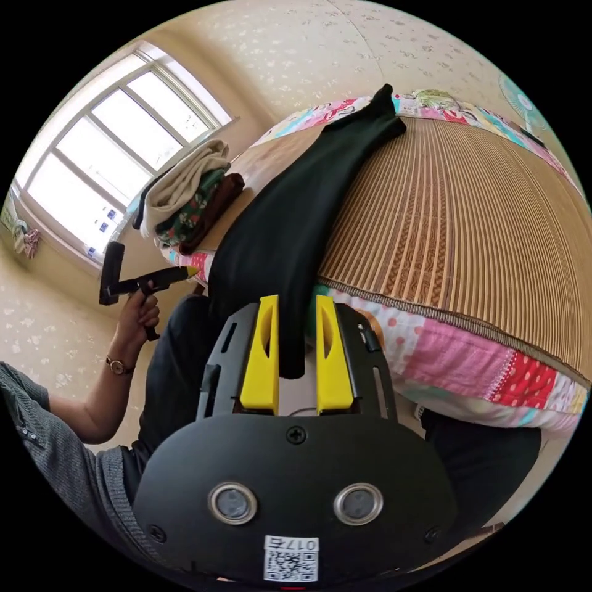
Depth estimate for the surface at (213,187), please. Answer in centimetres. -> It's 38.0 cm away.
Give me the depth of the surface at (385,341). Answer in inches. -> Estimated at 5.8 in.
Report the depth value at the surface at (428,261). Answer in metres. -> Its depth is about 0.144 m.
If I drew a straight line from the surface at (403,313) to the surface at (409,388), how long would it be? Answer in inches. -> Close to 3.5 in.
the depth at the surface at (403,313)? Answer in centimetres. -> It's about 14.0 cm away.
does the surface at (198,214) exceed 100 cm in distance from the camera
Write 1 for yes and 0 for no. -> 0
